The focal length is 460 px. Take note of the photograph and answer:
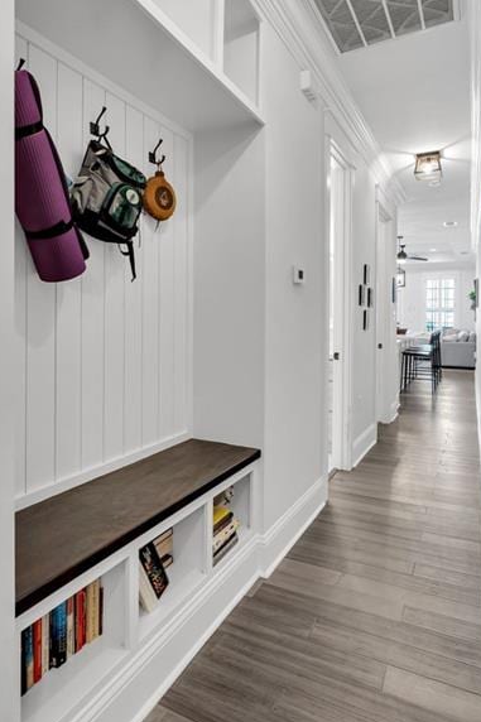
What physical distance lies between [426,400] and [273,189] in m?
5.55

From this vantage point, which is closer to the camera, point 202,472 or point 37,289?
point 37,289

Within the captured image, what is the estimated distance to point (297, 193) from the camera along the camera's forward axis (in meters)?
2.41

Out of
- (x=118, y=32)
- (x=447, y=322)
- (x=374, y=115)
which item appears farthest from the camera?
(x=447, y=322)

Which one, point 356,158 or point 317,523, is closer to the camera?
point 317,523

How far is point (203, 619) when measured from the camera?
1793mm

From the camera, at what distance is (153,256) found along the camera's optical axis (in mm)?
1951

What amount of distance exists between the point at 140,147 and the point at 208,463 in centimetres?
134

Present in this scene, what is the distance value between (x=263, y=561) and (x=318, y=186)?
2064mm

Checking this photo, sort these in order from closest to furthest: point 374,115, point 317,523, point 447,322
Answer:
point 317,523
point 374,115
point 447,322

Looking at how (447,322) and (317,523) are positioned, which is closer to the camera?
(317,523)

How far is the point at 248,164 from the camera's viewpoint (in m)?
2.04

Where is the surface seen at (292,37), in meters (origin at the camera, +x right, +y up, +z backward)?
(0.26, 1.66, -2.24)

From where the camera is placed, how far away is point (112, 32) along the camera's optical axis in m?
1.35

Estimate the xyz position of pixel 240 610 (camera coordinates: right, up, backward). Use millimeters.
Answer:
(-2, -1008, -1982)

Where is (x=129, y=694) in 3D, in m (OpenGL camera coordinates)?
(-0.32, -0.96, -1.42)

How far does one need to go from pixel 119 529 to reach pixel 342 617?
1096 millimetres

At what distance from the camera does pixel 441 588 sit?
2171mm

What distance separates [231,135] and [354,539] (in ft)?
7.10

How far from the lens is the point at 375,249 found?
445 centimetres

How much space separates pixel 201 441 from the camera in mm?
2246

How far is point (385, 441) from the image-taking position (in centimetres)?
459

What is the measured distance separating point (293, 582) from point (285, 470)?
505 mm
